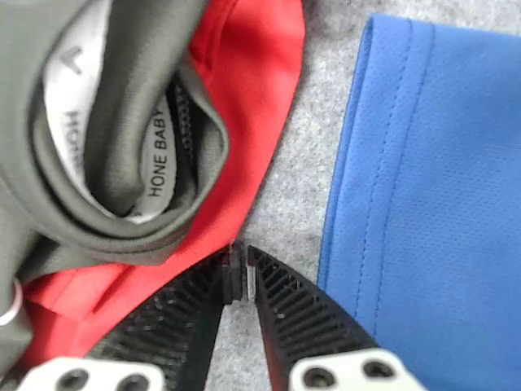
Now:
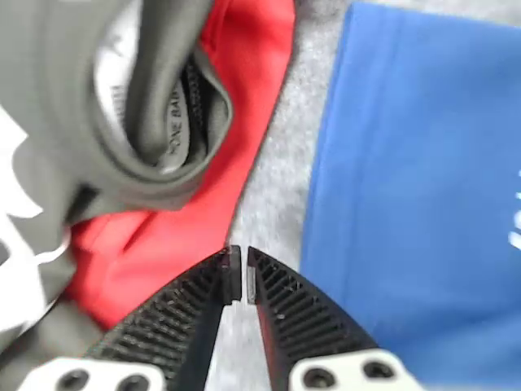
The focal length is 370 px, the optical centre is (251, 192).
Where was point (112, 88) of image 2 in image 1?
[66, 115]
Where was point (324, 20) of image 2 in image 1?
[338, 37]
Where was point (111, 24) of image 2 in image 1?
[69, 32]
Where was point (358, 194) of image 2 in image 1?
[382, 243]
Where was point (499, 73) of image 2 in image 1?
out of view
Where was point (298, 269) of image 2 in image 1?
hidden
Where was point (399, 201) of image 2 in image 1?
[432, 252]
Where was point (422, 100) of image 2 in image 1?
[458, 131]
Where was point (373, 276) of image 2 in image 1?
[401, 345]
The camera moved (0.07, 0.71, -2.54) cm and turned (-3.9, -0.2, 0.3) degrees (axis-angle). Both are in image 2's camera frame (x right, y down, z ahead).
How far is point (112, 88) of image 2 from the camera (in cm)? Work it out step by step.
Same point in image 1: (66, 115)
Lens distortion: small
Without the rotation = (66, 115) rotated by (3.9, 0.2, -0.3) degrees = (64, 89)
Disparity in x = 64 − 112 = -48 px
Pixels from centre = 64 − 251 = -187 px
Depth = (focal length × move right − pixels from centre × move ahead) / disparity = (370 × 0.07 − (-187) × (-2.54)) / (-48) = (25.9 − 474.98) / (-48) = -449.08 / (-48) = 9.4 cm
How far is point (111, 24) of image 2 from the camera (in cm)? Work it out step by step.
Same point in image 1: (69, 32)
Lens distortion: small
Without the rotation = (69, 32) rotated by (3.9, 0.2, -0.3) degrees = (64, 2)
Disparity in x = 64 − 111 = -47 px
Pixels from centre = 64 − 251 = -187 px
Depth = (focal length × move right − pixels from centre × move ahead) / disparity = (370 × 0.07 − (-187) × (-2.54)) / (-47) = (25.9 − 474.98) / (-47) = -449.08 / (-47) = 9.6 cm
